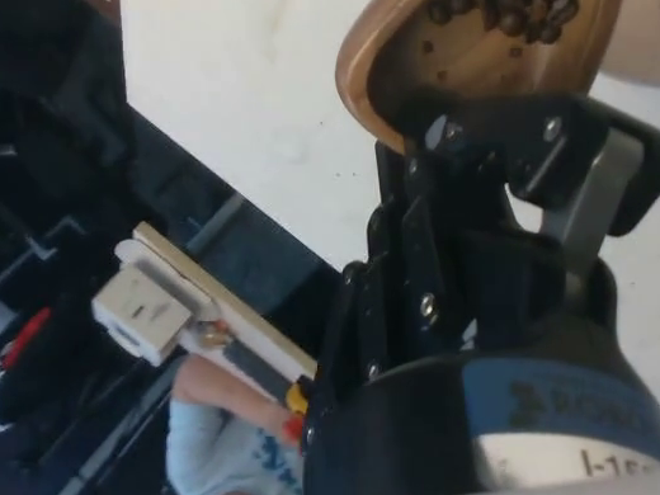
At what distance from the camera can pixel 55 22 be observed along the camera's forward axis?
2010mm

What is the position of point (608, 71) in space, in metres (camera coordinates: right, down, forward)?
(0.135, -0.086, 0.379)

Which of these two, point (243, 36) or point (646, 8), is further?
point (243, 36)

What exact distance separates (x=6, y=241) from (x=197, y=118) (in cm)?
238.9

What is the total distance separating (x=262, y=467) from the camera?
188.0 centimetres

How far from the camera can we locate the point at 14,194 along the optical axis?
114.30 inches

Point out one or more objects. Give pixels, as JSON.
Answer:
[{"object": "cup", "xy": [474, 26]}]

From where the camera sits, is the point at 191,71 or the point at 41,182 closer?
the point at 191,71

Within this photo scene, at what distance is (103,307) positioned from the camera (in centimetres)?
130.4

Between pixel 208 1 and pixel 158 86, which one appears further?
pixel 158 86

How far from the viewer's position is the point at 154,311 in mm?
1322

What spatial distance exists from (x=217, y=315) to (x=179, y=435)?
1.812 ft

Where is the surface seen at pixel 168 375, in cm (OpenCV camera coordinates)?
(-88.8, 70.0, 423.8)

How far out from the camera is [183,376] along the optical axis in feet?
5.869

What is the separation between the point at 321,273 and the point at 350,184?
134.1 centimetres

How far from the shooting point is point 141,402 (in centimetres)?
419.7

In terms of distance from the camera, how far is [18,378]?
7.825 ft

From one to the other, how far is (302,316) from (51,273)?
2961mm
